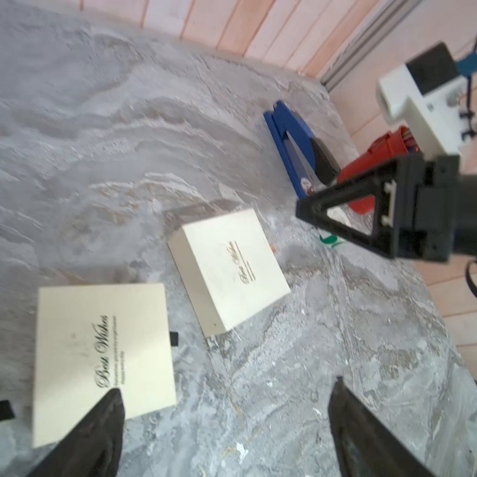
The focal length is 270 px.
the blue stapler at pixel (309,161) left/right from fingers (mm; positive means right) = 118
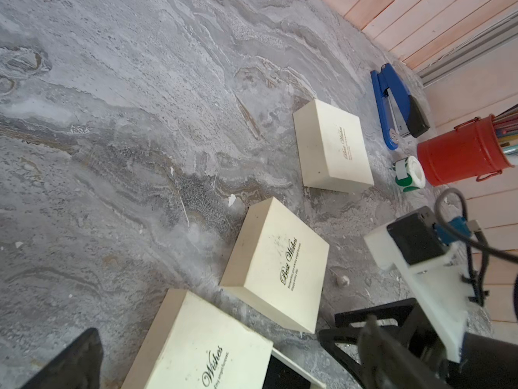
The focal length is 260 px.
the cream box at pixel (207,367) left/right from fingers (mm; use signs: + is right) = -14
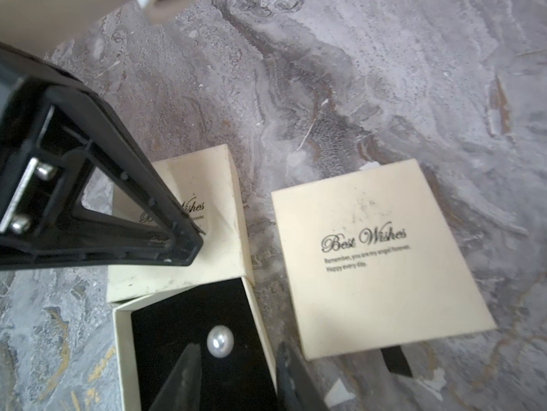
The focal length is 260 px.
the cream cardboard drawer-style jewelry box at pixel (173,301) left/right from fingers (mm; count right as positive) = -39
